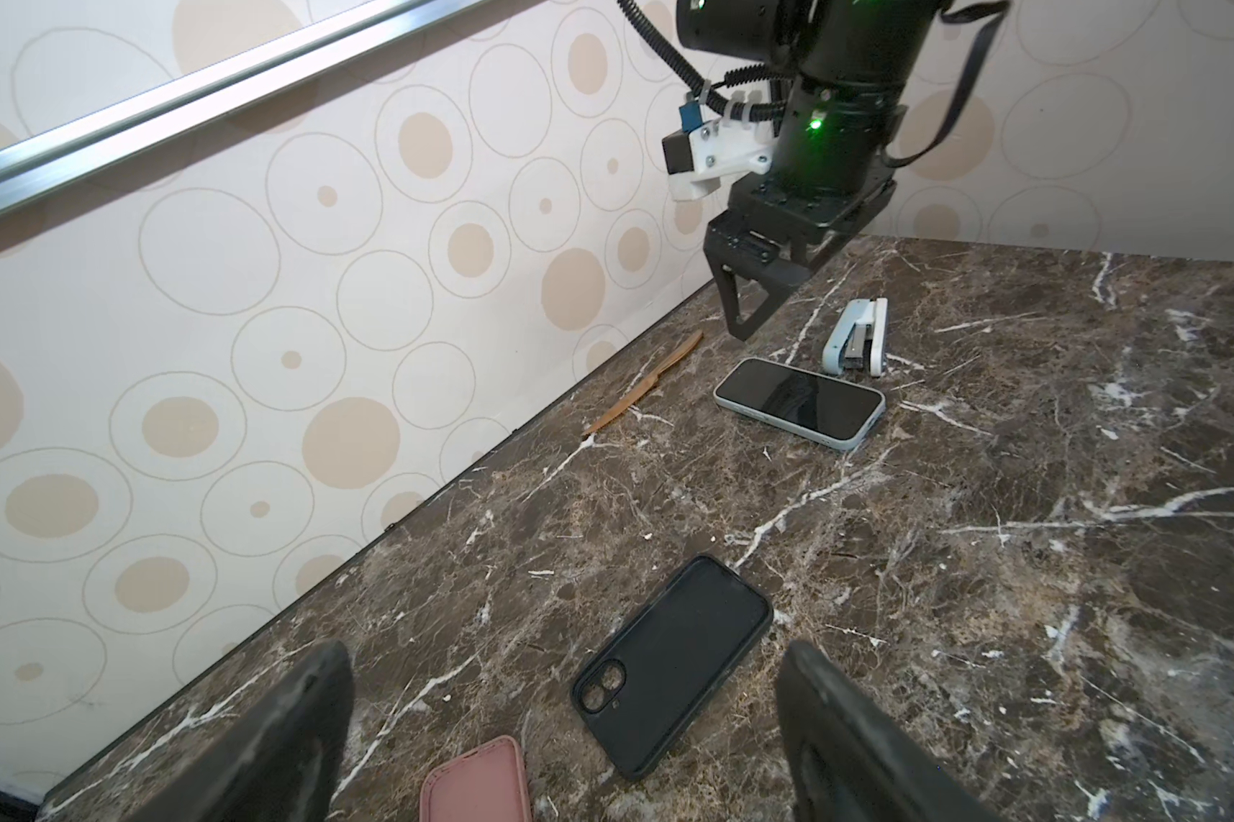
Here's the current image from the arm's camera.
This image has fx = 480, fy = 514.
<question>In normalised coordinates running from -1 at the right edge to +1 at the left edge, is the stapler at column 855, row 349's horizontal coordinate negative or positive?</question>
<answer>negative</answer>
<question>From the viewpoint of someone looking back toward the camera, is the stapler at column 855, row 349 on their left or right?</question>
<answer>left</answer>
